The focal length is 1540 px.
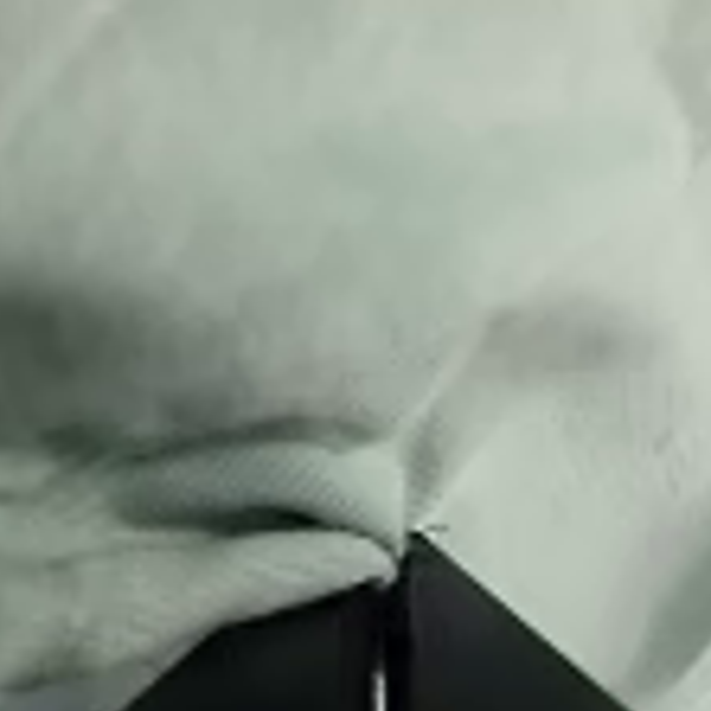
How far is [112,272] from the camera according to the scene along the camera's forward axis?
107 mm

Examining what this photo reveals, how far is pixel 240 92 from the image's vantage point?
0.352 ft

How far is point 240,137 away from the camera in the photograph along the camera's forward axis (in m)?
0.109

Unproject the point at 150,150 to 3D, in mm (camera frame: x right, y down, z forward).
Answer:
(-14, -14, 104)

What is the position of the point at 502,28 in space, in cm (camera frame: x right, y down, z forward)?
(1.2, -2.6, 12.4)

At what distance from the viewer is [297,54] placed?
4.30 inches

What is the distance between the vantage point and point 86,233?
0.343 feet

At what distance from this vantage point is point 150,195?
106mm

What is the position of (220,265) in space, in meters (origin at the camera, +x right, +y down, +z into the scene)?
(-0.010, -0.007, 0.113)

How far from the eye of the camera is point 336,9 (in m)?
0.110

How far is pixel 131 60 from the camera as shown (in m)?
0.100

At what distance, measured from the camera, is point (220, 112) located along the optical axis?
0.107m
